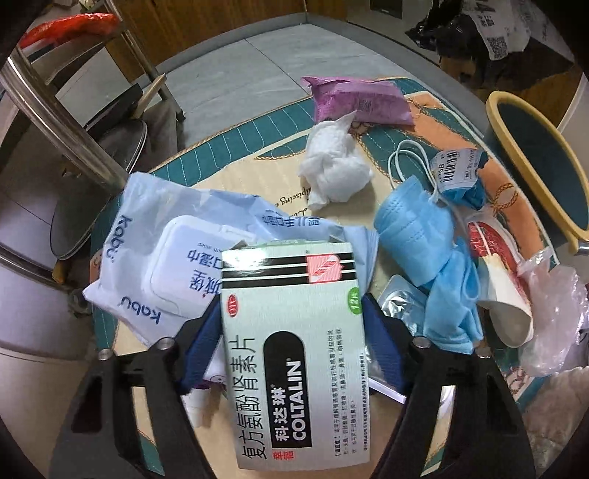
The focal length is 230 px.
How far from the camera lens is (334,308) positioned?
10.4cm

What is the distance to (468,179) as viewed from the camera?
11.3 centimetres

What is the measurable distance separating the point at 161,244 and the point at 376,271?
0.474ft

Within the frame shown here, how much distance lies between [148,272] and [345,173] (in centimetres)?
14.1

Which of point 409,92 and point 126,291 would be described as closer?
point 126,291

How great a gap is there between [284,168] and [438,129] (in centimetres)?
17.6

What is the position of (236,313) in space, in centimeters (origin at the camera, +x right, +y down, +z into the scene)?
(-2.6, 3.4, 10.1)

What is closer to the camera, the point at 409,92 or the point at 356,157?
the point at 356,157

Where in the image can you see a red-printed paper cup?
[496,273]

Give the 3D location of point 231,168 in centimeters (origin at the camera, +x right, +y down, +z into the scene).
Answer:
(-5.9, -7.2, 20.8)

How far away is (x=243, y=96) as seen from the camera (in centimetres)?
64.2

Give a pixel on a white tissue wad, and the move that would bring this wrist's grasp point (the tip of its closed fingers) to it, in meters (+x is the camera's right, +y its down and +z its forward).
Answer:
(335, 165), offset (0.030, -0.087, 0.017)

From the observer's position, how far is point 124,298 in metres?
0.101

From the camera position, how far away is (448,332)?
3.35 inches

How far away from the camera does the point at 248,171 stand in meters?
0.203

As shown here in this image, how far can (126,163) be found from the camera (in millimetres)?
266

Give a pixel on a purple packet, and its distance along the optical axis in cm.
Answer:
(361, 99), 17.4 cm

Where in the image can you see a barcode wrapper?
[456,170]

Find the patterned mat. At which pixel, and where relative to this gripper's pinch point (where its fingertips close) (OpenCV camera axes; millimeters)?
(227, 147), offset (-67, -134, 88)

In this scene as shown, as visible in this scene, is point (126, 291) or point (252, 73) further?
point (252, 73)

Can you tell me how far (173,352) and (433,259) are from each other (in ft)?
0.450

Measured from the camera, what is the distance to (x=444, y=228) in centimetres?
12.9
